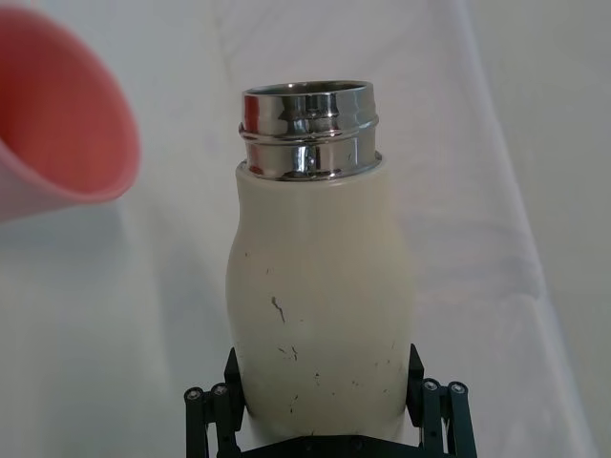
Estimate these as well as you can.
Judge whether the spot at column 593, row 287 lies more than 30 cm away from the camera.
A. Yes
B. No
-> A.
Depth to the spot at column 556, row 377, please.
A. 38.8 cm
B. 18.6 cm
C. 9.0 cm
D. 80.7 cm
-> A.
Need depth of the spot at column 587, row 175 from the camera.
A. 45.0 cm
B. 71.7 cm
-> A.
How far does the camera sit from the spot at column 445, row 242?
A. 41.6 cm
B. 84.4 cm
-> A.
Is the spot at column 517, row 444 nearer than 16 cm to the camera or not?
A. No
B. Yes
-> A.
